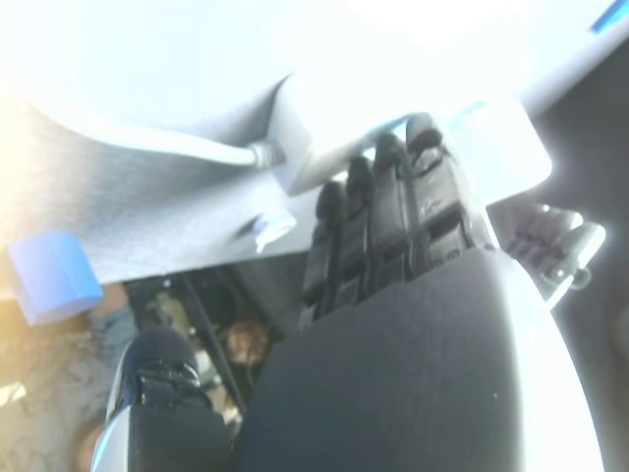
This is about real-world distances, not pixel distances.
The straight-line distance between point (283, 146) and point (322, 140) is 2.9 cm.
The distance from the camera to point (322, 140) is 14.0 cm.
From where the picture was taken, point (331, 97) is about 14.2 cm away.
